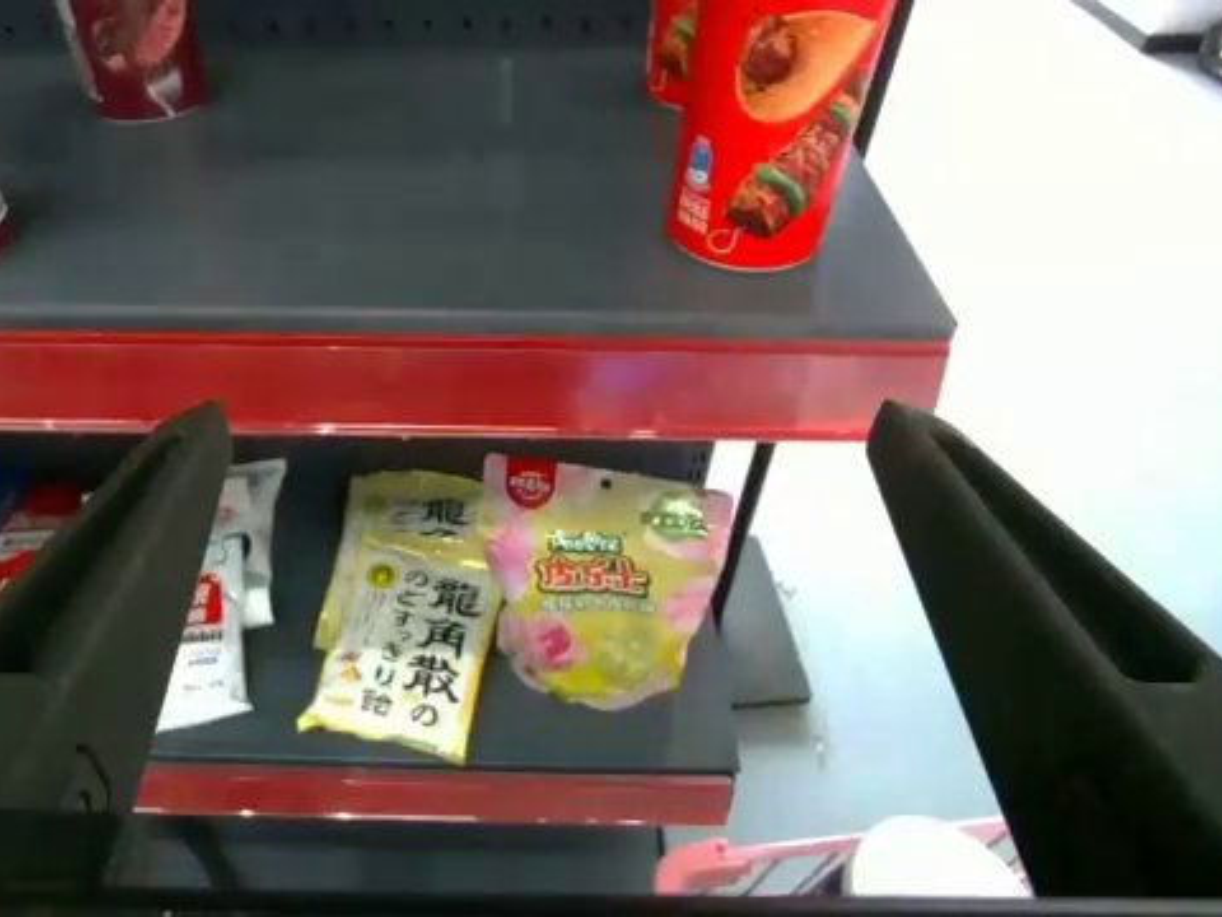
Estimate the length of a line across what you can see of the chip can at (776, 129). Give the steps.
Actual size ≈ 6.0 cm
Endpoints: (684, 116), (850, 141)
Size in pixels = √((850 − 684)² + (141 − 116)²) = 168 px
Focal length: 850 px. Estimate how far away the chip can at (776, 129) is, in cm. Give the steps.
Distance = focal length × actual size ÷ size in pixels = 850 × 6.0 ÷ 168 = 30.4 cm
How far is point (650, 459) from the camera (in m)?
0.649
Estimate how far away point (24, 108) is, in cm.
47.8
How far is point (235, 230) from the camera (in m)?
0.371
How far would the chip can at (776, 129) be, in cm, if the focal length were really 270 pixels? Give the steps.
Distance = focal length × actual size ÷ size in pixels = 270 × 6.0 ÷ 168 = 9.6 cm
